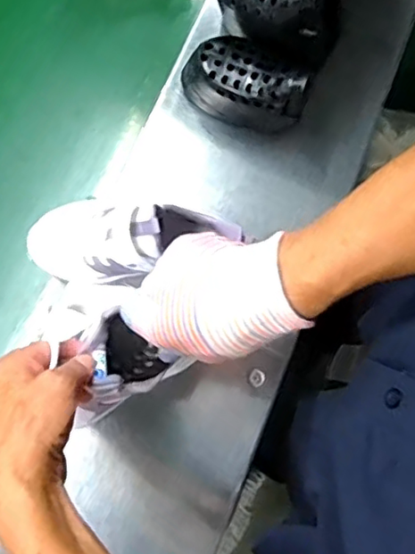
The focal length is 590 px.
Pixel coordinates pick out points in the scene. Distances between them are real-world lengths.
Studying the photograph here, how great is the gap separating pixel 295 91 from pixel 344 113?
12.1 cm

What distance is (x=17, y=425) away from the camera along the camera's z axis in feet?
1.31

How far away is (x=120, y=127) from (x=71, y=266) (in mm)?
201

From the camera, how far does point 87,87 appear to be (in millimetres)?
685

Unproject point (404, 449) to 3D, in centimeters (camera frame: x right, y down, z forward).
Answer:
(10.6, 9.1, 34.5)

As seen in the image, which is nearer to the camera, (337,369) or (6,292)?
(337,369)

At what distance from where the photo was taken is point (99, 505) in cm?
58.0

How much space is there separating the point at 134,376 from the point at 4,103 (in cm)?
37.2

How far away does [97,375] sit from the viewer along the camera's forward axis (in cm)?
49.7

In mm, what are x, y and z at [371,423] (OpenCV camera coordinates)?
(98, 86, 380)

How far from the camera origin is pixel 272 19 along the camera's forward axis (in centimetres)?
53.6

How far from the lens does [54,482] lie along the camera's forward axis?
404mm

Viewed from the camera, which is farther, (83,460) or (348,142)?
(348,142)

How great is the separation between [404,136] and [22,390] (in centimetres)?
111.4

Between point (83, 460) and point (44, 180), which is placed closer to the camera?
point (83, 460)

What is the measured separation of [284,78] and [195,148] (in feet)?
0.48

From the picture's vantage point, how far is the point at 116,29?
68.7 cm

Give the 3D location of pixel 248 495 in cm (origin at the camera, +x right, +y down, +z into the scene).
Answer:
(7.2, 39.3, 116.0)

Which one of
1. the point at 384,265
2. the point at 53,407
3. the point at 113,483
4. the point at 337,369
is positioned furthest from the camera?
the point at 113,483

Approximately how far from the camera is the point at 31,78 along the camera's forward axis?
68.0cm

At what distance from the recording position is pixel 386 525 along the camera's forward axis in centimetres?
32.7

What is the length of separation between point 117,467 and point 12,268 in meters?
0.23

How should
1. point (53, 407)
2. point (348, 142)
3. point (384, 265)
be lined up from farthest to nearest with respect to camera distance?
1. point (348, 142)
2. point (53, 407)
3. point (384, 265)
